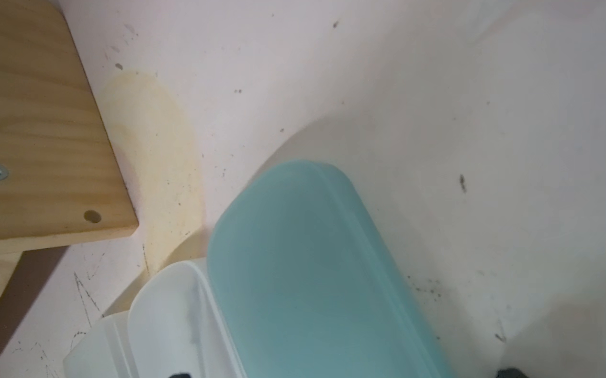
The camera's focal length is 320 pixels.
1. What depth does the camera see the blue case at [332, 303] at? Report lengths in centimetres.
11.0 cm
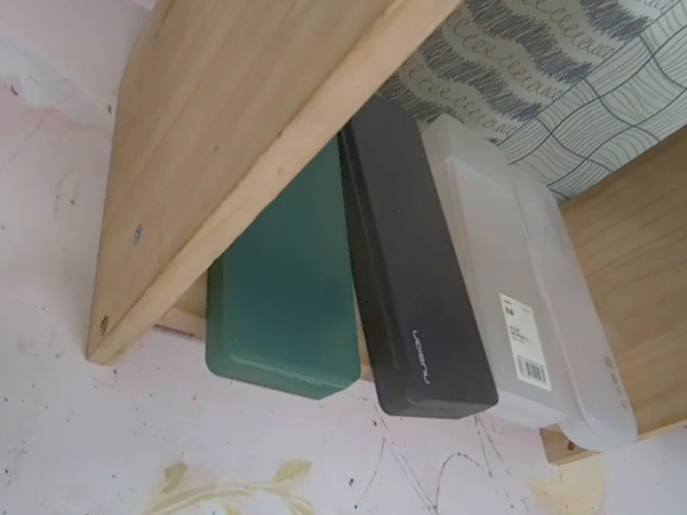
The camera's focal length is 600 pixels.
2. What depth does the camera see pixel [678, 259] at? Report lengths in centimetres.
47.7 cm
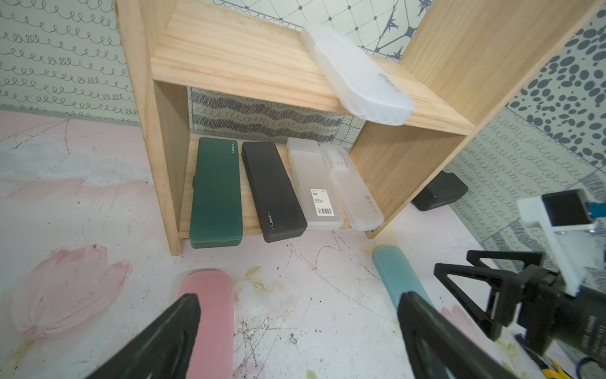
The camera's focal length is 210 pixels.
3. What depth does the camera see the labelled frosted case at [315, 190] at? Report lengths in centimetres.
39.3 cm
